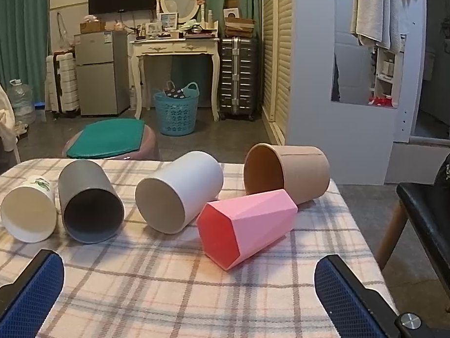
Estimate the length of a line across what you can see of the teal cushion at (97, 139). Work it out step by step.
Physical size ~ 19.1 cm
Endpoints: (73, 143), (142, 133)
Size in the image = sqrt((142 - 73)**2 + (143 - 133)**2) = 70 px
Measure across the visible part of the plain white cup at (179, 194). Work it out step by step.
Physical size ~ 11.2 cm
Endpoints: (142, 216), (221, 170)
Size in the image = sqrt((221 - 142)**2 + (216 - 170)**2) = 91 px
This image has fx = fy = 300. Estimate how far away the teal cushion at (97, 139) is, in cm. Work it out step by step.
Depth = focal length * physical size / size in the image = 300 * 19.1 / 70 = 81.9 cm
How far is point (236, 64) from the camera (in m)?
2.36
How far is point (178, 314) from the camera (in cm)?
23.5
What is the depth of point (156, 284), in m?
0.27
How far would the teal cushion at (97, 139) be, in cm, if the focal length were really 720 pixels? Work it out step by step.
Depth = focal length * physical size / size in the image = 720 * 19.1 / 70 = 196.5 cm
